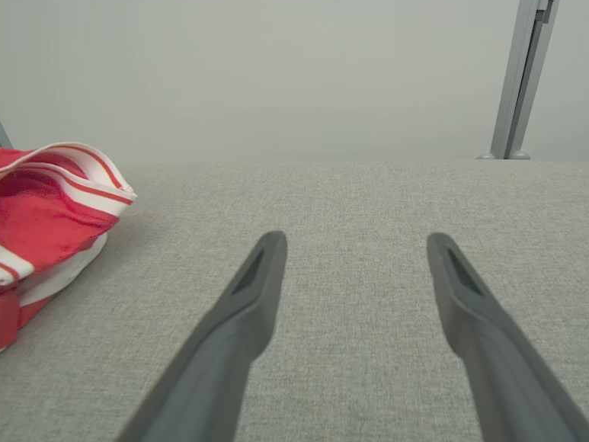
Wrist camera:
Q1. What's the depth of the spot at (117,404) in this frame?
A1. 20.1 centimetres.

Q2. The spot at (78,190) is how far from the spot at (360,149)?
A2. 52.0 centimetres.

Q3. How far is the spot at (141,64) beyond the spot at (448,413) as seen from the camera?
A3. 55.8 centimetres.

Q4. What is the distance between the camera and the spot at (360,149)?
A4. 71.0 centimetres.

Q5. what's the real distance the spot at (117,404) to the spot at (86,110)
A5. 74.9 centimetres.

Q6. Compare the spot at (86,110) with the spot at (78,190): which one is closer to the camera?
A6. The spot at (78,190).

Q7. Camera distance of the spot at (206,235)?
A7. 31.2 centimetres.

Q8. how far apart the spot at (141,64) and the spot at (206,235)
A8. 54.3 centimetres.

